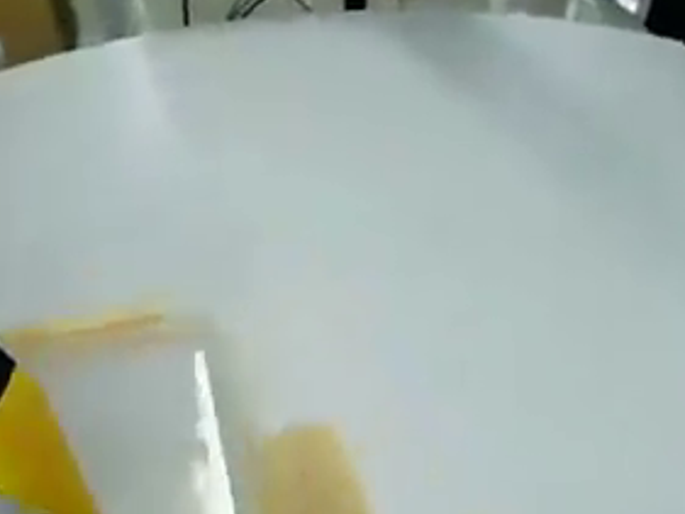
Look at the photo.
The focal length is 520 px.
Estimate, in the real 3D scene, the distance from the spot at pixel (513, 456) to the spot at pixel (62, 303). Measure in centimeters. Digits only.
24.9

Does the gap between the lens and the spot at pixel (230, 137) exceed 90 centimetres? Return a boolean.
false

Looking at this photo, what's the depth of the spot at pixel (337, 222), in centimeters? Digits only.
31.7

